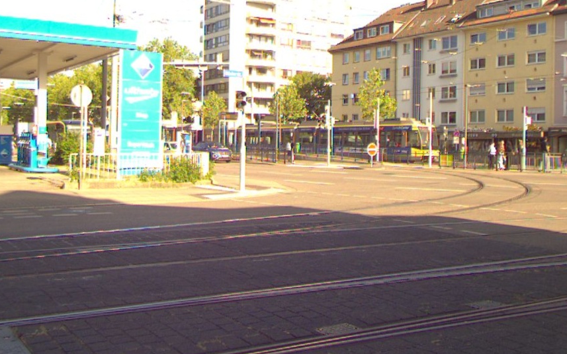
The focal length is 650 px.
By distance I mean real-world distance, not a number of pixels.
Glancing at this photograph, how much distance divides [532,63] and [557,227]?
60680 millimetres

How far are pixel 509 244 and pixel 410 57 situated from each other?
7327 cm

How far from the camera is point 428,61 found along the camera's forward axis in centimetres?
7790

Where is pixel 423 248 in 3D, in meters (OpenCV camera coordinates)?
(1.68, 0.83, 8.18)

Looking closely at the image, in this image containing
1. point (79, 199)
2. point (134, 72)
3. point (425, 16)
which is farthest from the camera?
point (425, 16)

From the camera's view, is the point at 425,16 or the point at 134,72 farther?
the point at 425,16

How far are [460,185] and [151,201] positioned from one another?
9.84 metres

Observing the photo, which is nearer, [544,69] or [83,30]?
[83,30]

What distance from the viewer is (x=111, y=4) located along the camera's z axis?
31231 millimetres

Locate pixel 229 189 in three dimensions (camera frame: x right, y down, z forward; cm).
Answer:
(-154, 32, 1808)

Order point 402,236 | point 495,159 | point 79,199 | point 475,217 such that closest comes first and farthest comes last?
point 402,236
point 475,217
point 79,199
point 495,159

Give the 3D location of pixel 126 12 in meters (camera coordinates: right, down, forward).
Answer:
(-8.32, -8.35, 33.47)

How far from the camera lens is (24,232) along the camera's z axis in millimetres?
8875

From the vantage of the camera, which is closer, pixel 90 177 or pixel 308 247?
pixel 308 247

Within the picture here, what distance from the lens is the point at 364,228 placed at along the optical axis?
9974 millimetres

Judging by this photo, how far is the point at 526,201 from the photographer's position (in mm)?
15356

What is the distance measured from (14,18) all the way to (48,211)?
11673mm

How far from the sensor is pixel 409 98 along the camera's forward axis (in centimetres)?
8020

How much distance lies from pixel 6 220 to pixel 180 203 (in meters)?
4.27

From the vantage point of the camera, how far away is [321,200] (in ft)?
47.9

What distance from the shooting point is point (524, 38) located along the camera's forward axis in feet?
221

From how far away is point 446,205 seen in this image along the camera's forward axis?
1408cm

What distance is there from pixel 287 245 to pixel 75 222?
357 cm
